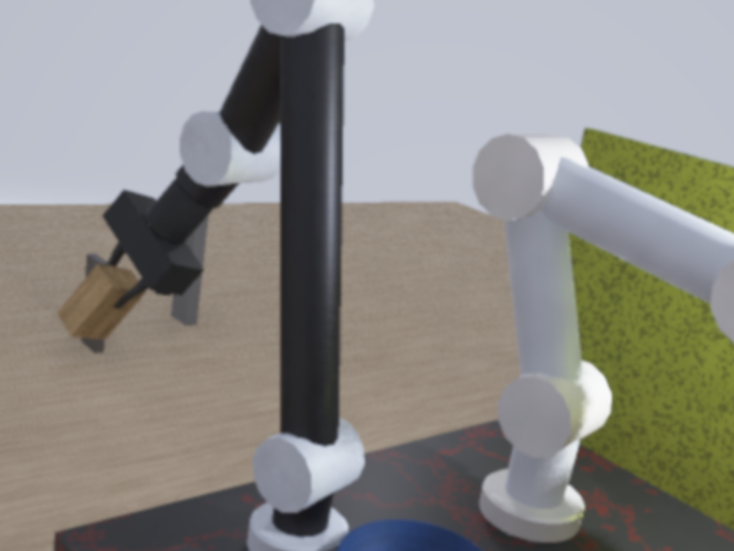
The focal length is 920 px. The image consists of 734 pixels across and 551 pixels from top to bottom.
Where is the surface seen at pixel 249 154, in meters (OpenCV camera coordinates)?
(-0.135, -0.140, 1.077)

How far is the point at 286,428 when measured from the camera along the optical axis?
0.997m

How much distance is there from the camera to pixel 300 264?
3.129 ft

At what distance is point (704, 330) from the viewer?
1.265 meters

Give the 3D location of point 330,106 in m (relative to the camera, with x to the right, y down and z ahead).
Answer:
(-0.036, -0.169, 0.929)

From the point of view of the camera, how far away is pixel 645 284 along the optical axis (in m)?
1.336

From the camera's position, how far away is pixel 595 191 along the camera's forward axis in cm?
105.8

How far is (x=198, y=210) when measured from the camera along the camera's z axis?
1.119 meters

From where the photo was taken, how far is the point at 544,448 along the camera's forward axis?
3.643 ft

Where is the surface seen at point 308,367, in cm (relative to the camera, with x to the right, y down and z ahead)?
(-6.1, 9.7, 97.3)

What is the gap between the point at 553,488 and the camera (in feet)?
3.774

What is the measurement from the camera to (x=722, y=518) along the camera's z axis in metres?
1.259
